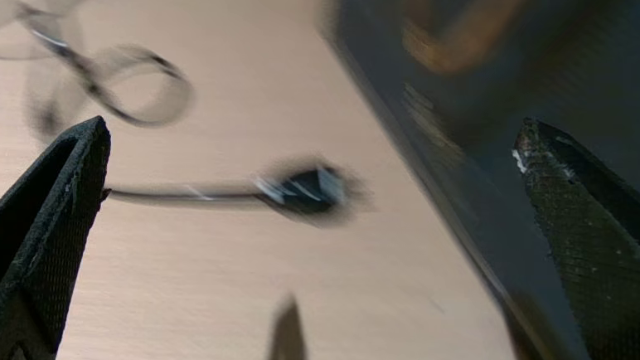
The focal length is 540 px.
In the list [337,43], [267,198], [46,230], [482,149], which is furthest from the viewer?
[337,43]

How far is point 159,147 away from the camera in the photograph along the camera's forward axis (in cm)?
34.2

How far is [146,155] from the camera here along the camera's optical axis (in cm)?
33.5

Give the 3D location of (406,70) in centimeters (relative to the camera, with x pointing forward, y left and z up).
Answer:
(32.7, -5.2, 6.7)

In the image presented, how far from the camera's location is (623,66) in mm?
186

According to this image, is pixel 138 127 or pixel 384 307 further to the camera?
pixel 138 127

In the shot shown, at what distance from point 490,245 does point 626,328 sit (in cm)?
20.4

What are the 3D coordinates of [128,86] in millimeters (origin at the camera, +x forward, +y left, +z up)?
(376, 139, 68)

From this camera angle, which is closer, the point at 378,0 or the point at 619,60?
the point at 619,60

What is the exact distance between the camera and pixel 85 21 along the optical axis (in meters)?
0.423

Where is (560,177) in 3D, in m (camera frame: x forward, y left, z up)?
(0.103, -0.044, 0.001)

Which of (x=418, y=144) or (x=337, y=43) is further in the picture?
(x=337, y=43)

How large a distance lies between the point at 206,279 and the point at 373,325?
89 millimetres

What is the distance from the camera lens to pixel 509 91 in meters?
0.243

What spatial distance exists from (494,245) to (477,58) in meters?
0.095

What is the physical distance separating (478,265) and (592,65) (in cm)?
13.6

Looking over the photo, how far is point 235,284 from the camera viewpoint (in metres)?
0.283

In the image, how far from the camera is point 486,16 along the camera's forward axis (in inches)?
9.49

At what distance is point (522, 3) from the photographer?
22.0 cm

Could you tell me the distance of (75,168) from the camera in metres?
0.092

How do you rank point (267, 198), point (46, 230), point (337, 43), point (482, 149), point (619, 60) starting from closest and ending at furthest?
point (46, 230) < point (619, 60) < point (482, 149) < point (267, 198) < point (337, 43)

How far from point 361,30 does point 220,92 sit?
0.358 feet
